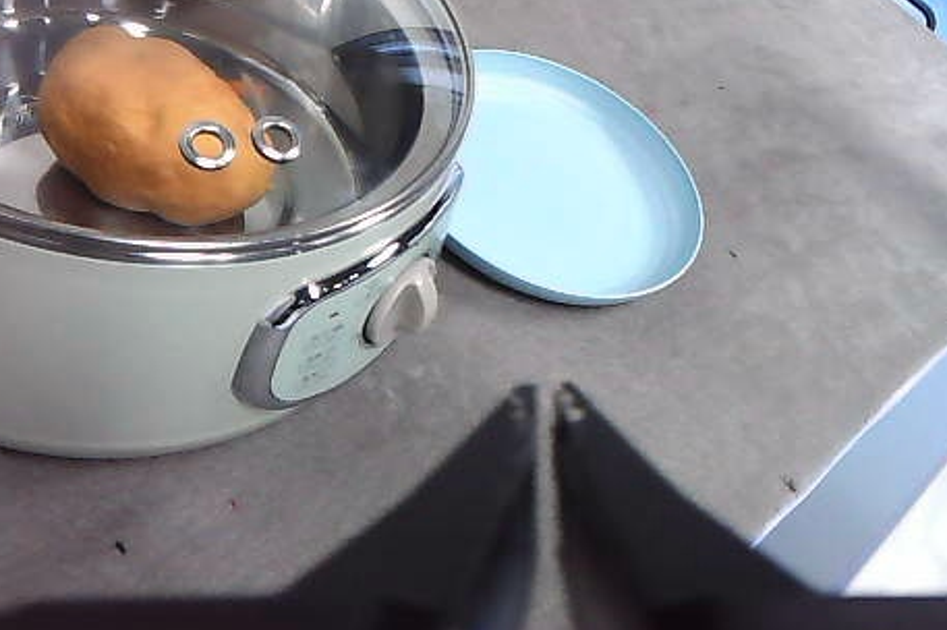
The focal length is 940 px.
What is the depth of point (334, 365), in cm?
35.1
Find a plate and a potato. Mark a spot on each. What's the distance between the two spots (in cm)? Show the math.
Plate: pixel (579, 204), depth ≈ 56.7 cm
Potato: pixel (119, 100), depth ≈ 35.2 cm
Gap across the image ≈ 18.2 cm
Depth gap = 56.7 − 35.2 = 21.5 cm
Total distance = √(gap across the image² + depth gap²) = √(18.2² + 21.5²) = 28.2 cm
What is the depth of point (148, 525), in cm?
35.2
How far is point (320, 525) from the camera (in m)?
0.377
